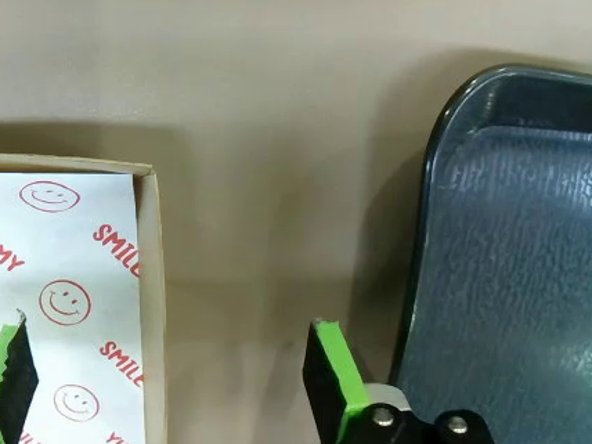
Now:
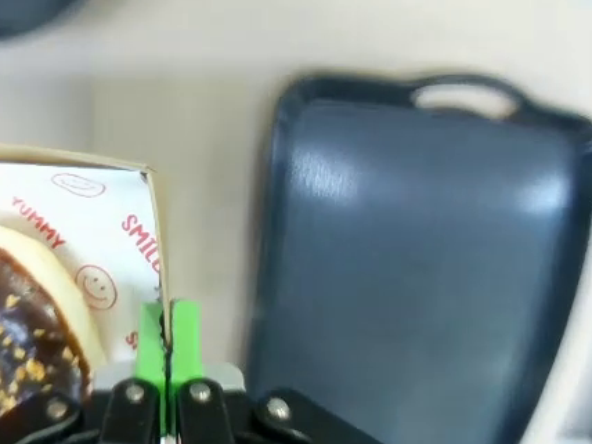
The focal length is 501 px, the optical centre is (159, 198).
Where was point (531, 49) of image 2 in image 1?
out of view
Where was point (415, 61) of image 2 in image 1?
out of view
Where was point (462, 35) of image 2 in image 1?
out of view
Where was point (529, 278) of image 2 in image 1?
out of view
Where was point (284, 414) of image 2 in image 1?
on the gripper
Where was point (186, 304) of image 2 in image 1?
moved
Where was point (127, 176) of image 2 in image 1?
moved
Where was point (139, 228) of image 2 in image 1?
moved
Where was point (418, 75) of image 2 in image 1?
out of view
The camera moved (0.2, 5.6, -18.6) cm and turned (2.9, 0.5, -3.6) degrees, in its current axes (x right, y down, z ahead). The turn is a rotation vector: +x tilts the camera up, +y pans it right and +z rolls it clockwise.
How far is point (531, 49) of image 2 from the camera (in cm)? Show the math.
Same point in image 1: out of view, so can't triangulate
Depth by eye ~ 29.9 cm
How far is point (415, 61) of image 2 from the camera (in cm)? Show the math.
Same point in image 1: out of view, so can't triangulate
Depth by eye ~ 31.3 cm
